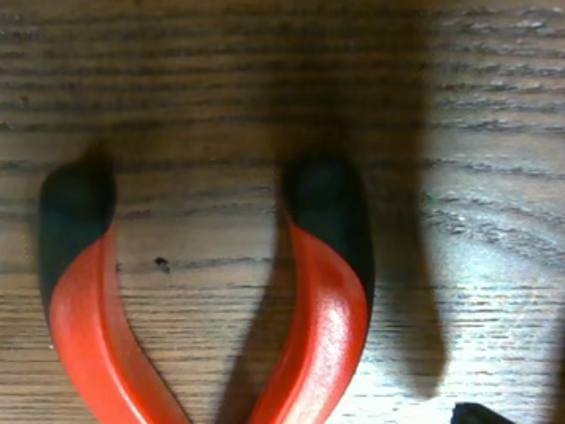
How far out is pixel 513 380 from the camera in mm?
108

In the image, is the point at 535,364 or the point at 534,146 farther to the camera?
the point at 535,364

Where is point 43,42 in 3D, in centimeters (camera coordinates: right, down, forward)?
(-3.3, -2.3, 6.7)

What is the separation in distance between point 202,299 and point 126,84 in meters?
0.039

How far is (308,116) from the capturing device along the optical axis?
0.254 ft

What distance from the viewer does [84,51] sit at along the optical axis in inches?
2.71

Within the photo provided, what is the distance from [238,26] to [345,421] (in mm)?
81

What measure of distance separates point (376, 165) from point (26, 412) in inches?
3.31

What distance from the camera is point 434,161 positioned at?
0.274ft

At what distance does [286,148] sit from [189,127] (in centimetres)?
1.5

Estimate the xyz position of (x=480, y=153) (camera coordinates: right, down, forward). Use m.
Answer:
(0.029, -0.009, 0.084)

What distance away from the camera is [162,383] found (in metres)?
0.096

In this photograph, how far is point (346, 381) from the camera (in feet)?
0.283

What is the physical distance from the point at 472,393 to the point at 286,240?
53mm

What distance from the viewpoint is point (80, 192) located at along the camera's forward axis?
0.067 m

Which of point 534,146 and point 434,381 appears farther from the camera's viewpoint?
point 434,381

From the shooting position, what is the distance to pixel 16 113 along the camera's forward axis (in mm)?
71

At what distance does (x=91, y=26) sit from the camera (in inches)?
2.65

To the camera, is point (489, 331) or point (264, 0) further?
point (489, 331)

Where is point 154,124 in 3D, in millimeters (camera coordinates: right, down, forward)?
(-19, -13, 75)
